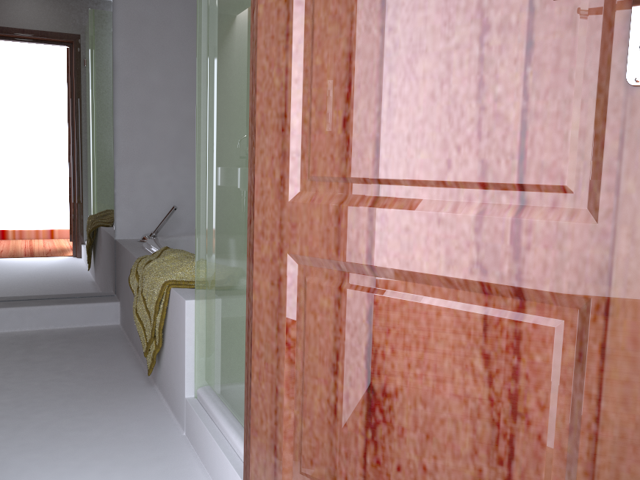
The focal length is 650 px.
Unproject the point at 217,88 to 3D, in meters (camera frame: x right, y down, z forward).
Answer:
(-0.30, -0.44, 1.92)

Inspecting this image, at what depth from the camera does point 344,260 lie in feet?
3.40

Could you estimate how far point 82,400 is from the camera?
2410mm

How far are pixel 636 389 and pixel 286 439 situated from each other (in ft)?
1.99

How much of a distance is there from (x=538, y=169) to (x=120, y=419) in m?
1.85

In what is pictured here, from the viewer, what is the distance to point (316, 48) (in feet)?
3.46

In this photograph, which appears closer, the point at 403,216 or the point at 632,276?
the point at 632,276

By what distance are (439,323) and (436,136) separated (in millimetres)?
266

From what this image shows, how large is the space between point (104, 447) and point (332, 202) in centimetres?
139

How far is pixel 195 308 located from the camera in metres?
2.08

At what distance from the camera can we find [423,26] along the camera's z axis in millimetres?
925

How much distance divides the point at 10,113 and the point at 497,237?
3.18m

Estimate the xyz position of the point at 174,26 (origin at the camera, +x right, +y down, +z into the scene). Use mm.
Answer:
(-823, -1205, 3691)

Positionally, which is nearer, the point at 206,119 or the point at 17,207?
the point at 206,119

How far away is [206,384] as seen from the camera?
6.97 feet

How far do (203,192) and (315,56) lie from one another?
1.06 m

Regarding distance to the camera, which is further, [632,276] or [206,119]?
[206,119]

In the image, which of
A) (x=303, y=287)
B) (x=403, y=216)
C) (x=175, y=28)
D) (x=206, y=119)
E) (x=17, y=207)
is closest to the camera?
(x=403, y=216)

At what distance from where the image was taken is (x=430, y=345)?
0.95 m

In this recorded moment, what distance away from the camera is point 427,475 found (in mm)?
967

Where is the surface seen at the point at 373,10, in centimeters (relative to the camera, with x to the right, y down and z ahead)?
(8, -34, 98)

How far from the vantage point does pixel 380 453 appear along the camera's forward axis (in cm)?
102

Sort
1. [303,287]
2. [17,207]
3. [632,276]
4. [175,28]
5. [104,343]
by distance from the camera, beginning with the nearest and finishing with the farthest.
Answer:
[632,276] < [303,287] < [104,343] < [17,207] < [175,28]
